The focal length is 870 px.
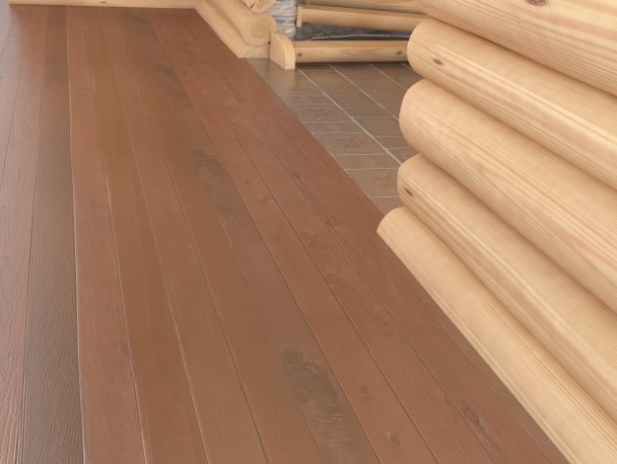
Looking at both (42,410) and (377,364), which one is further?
(377,364)

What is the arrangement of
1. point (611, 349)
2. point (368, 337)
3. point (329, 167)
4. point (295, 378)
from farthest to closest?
point (329, 167)
point (368, 337)
point (295, 378)
point (611, 349)

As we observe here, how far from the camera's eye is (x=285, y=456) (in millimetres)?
2978

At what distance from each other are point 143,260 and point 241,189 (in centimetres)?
115

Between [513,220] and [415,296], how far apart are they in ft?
2.68

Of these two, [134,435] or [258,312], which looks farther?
[258,312]

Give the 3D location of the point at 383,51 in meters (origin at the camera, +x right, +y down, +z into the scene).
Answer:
(0.77, -1.83, 8.78)

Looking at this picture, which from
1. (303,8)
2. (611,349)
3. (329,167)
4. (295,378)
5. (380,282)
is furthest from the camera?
(303,8)

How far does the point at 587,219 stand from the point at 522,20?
83cm

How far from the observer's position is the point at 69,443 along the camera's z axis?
9.78 feet

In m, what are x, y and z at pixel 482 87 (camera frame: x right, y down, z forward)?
(0.74, -0.62, 3.69)

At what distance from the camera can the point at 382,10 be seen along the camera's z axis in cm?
953

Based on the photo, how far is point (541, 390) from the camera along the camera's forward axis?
10.7 ft

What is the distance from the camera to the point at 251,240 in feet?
15.1

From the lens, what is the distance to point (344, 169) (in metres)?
5.77

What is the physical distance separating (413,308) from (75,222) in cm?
189

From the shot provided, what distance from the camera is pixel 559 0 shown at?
9.94 feet

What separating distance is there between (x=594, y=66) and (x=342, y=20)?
21.1 ft

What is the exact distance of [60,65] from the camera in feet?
26.2

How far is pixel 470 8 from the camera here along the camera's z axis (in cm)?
370

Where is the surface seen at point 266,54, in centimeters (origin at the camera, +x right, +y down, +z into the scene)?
(-43, -181, 887)

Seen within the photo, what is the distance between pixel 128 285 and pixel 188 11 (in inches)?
310
